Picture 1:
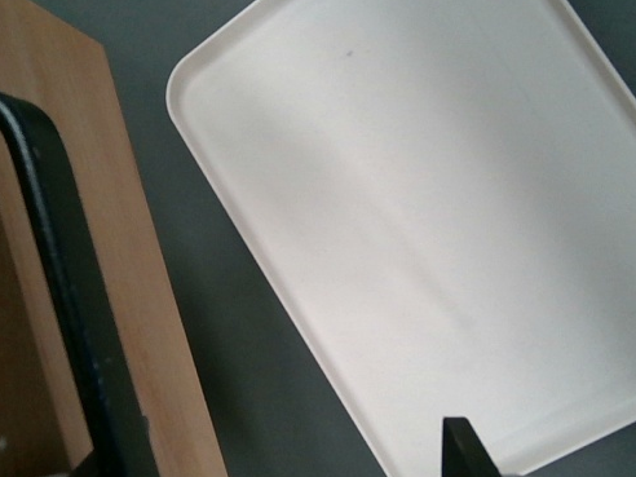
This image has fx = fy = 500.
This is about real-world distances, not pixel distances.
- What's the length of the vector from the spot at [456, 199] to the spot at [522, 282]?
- Measured in 3D, the distance from the spot at [456, 199] to the spot at [522, 282] is 7.3 centimeters.
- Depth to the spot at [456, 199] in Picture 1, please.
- The depth of the spot at [456, 199] in Picture 1 is 34.9 centimeters.
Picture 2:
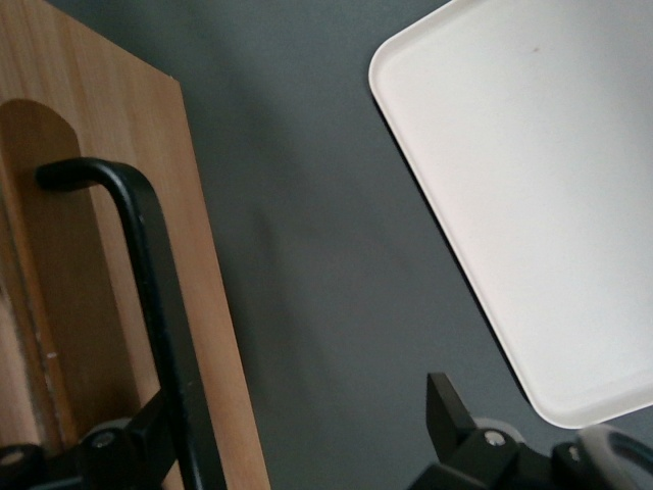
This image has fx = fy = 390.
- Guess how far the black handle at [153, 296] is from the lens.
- From where the picture was taken, the black handle at [153, 296] is about 10.9 centimeters away.
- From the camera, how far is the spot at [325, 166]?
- In camera coordinates, the spot at [325, 166] has a depth of 37.4 centimeters.
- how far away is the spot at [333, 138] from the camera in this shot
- The spot at [333, 138] appears at a camera distance of 37.1 centimeters.
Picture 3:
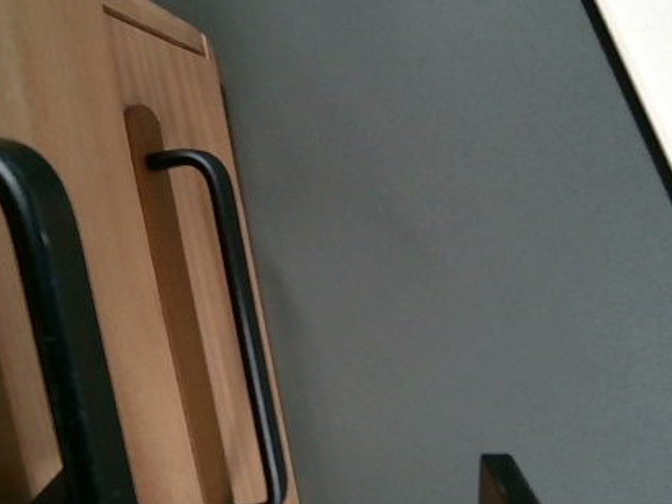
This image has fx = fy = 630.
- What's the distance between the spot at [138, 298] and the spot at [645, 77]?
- The real-world distance between the spot at [138, 298] and the spot at [645, 77] is approximately 29.2 centimeters.
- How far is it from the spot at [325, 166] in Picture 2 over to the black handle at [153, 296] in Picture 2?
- The distance of the spot at [325, 166] in Picture 2 from the black handle at [153, 296] in Picture 2 is about 28.3 centimeters.
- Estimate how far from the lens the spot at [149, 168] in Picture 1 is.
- Along the camera's viewing axis, the spot at [149, 168] in Picture 1 is 39.9 centimeters out.
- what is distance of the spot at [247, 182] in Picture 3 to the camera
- Along the camera's viewing axis, the spot at [247, 182] in Picture 3 is 38.9 centimeters out.
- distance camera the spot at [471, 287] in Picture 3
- The estimated depth of the spot at [471, 287] in Picture 3 from the camera is 37.5 centimeters.
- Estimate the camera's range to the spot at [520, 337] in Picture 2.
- From the lens, the spot at [520, 337] in Picture 2 is about 35.6 centimeters away.
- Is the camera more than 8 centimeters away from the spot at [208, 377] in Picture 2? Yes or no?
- Yes
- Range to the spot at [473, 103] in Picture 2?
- The depth of the spot at [473, 103] in Picture 2 is 34.6 centimeters.
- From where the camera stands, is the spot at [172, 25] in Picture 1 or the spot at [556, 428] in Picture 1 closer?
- Checking the spot at [172, 25] in Picture 1 against the spot at [556, 428] in Picture 1, the one with less depth is the spot at [556, 428] in Picture 1.
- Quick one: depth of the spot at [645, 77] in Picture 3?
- The depth of the spot at [645, 77] in Picture 3 is 34.5 centimeters.
